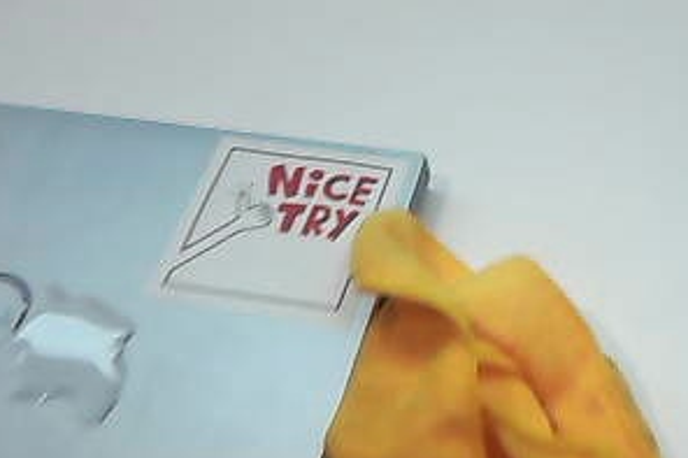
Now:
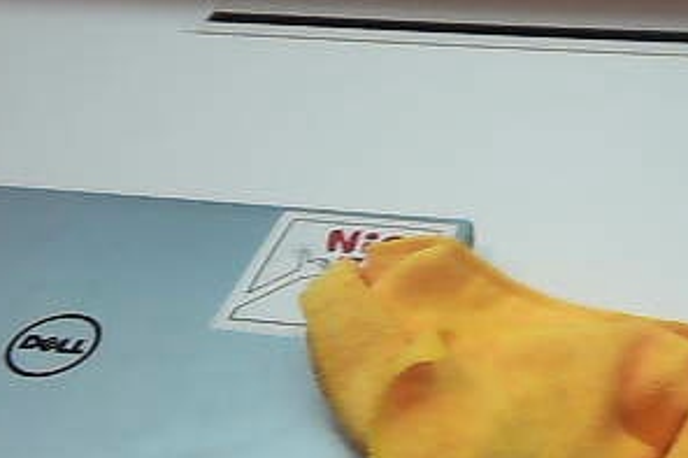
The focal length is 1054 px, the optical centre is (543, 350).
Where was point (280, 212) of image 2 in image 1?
[217, 138]
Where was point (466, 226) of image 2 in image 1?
[419, 163]
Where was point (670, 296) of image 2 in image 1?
[644, 252]
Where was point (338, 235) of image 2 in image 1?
[280, 173]
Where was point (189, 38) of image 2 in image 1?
out of view
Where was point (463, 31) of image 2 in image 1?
out of view
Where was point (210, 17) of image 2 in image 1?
out of view
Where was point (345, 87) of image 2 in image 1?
out of view
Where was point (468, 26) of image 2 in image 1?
out of view
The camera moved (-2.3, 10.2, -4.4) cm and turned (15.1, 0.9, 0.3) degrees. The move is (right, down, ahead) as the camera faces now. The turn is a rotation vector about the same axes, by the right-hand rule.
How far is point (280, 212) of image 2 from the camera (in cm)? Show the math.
Same point in image 1: (217, 138)
Lens distortion: small
Without the rotation = (217, 138) rotated by (-15.1, -0.9, -0.3) degrees = (204, 420)
Shift in y = 420 - 212 = 208 px
Pixels from centre = 420 - 350 = 70 px
Depth = (focal length * move down - pixels from centre * move ahead) / shift = (1054 * 10.2 - 70 * (-4.4)) / 208 = (10750.8 - (-308)) / 208 = 11058.8 / 208 = 53.2 cm
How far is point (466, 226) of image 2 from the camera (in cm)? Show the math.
Same point in image 1: (419, 163)
Lens distortion: small
Without the rotation = (419, 163) rotated by (-15.1, -0.9, -0.3) degrees = (403, 444)
Shift in y = 444 - 226 = 218 px
Pixels from centre = 444 - 350 = 94 px
Depth = (focal length * move down - pixels from centre * move ahead) / shift = (1054 * 10.2 - 94 * (-4.4)) / 218 = (10750.8 - (-413.6)) / 218 = 11164.4 / 218 = 51.2 cm
